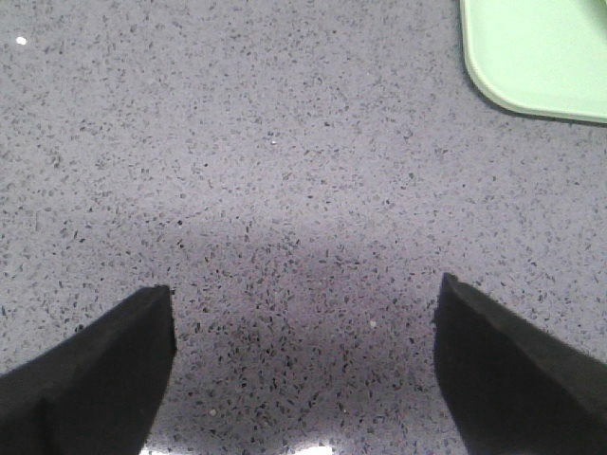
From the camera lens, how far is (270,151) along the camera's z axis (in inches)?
9.50

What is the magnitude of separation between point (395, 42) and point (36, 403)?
263 millimetres

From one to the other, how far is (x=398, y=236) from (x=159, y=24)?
0.174m

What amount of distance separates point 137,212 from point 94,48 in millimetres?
96

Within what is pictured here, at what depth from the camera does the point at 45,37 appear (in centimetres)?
24.6

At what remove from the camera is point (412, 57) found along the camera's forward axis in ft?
0.903

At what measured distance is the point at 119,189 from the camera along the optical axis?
22.4cm

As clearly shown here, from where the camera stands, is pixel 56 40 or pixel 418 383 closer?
pixel 418 383

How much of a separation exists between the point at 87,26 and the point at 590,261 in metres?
0.296

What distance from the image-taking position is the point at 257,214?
229 millimetres

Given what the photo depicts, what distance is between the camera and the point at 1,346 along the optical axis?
7.69 inches

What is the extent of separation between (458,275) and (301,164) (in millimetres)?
98

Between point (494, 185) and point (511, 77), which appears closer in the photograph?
point (494, 185)

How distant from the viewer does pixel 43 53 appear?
0.796ft

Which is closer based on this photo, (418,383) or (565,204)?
(418,383)

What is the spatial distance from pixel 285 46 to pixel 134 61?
8.3 centimetres

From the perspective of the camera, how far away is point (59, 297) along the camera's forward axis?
0.205m

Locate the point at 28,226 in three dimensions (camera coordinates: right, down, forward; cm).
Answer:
(-12.5, 0.9, 21.4)

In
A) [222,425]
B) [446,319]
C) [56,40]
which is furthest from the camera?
[56,40]

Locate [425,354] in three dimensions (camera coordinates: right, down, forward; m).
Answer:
(0.057, 0.069, 0.218)

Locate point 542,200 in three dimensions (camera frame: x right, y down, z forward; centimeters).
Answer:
(13.1, -0.3, 25.7)

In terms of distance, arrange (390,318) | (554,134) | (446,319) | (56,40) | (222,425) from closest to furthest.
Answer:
(446,319) → (222,425) → (390,318) → (56,40) → (554,134)

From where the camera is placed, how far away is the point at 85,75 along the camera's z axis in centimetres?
24.2
